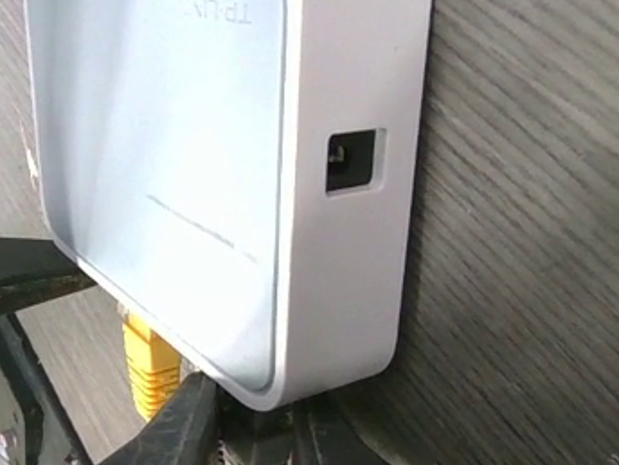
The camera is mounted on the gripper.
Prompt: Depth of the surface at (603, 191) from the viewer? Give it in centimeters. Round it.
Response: 9 centimeters

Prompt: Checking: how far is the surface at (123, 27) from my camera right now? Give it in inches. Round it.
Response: 5 inches

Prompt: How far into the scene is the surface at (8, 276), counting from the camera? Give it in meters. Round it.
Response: 0.16 meters

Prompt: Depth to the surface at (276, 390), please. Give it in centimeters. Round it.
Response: 11 centimeters

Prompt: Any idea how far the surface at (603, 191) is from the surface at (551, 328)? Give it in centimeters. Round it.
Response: 2 centimeters

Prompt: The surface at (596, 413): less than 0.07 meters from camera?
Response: no

